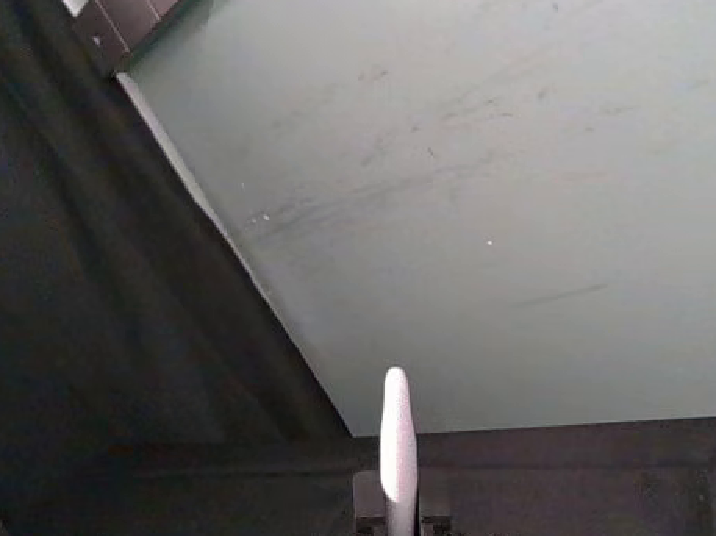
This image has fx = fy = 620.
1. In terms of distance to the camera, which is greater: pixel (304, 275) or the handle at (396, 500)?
pixel (304, 275)
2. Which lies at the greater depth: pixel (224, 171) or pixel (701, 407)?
pixel (224, 171)
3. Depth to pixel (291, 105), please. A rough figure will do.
about 809 millimeters
